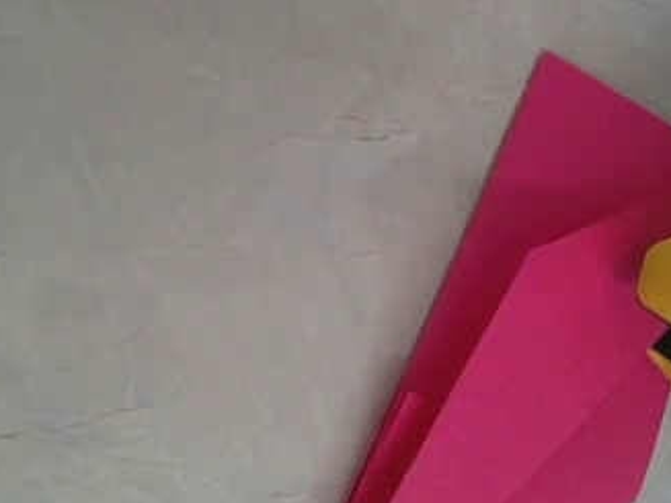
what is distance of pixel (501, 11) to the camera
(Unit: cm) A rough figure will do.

21 centimetres

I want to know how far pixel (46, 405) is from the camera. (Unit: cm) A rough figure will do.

16 centimetres

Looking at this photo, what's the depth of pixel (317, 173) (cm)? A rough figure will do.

19 centimetres

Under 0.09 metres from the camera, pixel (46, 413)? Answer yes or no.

no

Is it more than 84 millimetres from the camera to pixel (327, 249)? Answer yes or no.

yes

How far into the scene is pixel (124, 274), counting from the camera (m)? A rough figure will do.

0.16 metres

